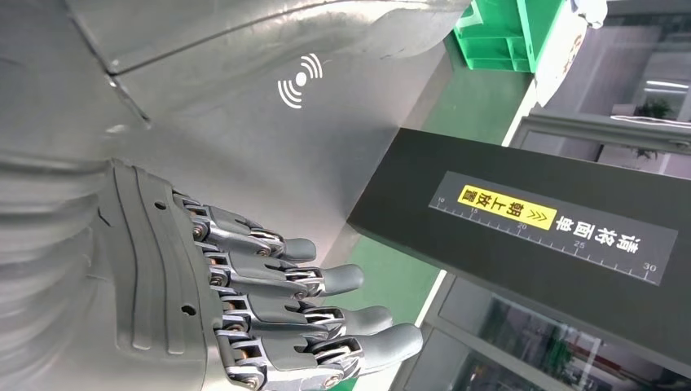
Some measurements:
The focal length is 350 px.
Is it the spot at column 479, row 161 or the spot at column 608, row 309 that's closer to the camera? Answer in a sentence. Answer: In the comparison between the spot at column 479, row 161 and the spot at column 608, row 309, the closer to the camera is the spot at column 608, row 309.
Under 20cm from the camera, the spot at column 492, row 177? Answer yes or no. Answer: No
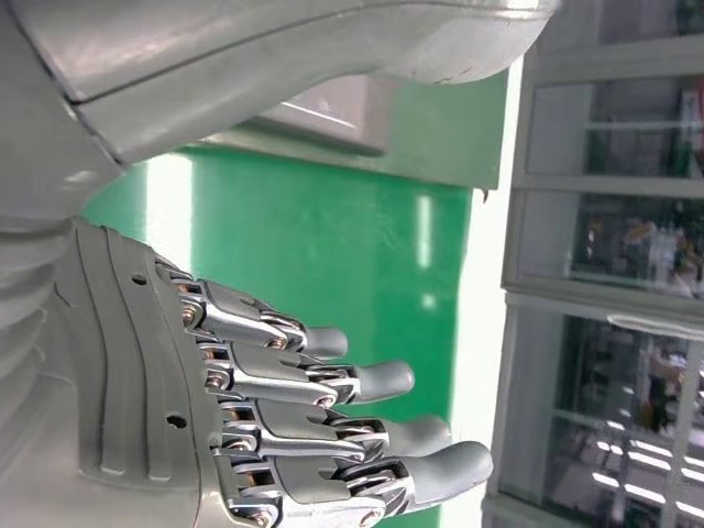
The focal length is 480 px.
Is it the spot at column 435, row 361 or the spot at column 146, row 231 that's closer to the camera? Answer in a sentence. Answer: In the comparison between the spot at column 435, row 361 and the spot at column 146, row 231, the closer to the camera is the spot at column 146, row 231.
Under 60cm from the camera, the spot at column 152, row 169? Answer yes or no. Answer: Yes
